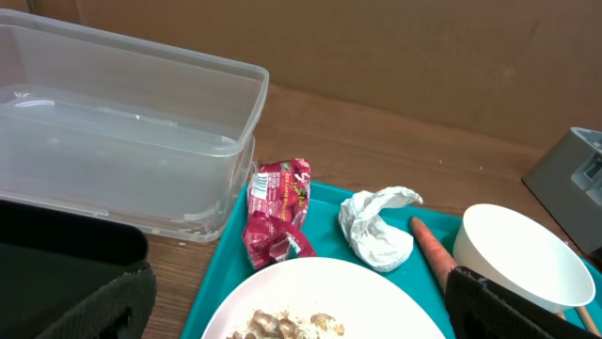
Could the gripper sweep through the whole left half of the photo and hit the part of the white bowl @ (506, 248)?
no

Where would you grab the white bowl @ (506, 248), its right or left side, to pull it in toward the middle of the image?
left

